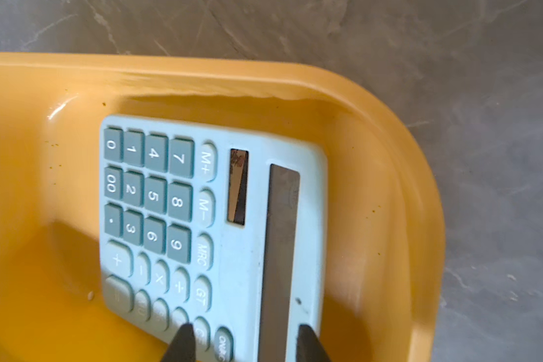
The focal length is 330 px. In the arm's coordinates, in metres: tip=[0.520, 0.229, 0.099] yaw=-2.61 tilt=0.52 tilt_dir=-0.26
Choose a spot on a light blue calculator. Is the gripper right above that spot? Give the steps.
Light blue calculator: at (214, 197)
Spot straight below the gripper: (281, 273)
Error right in the picture ≈ -0.036 m
Error up in the picture ≈ 0.024 m
Picture right, in the arm's axes = (cos(yaw), sin(yaw)) = (cos(-2.61), sin(-2.61)) = (-0.862, -0.507)
Picture up, in the arm's axes = (-sin(yaw), cos(yaw)) = (0.507, -0.862)
Move = error right · picture right + error up · picture up = -0.036 · (-0.862, -0.507) + 0.024 · (0.507, -0.862) = (0.043, -0.002) m
Goal = tip + move = (0.520, 0.229) + (0.043, -0.002) = (0.563, 0.227) m
Length of the move = √(0.043² + (-0.002)²) = 0.043 m
Lined up (within 0.02 m)? 0.043 ≥ 0.02, so no
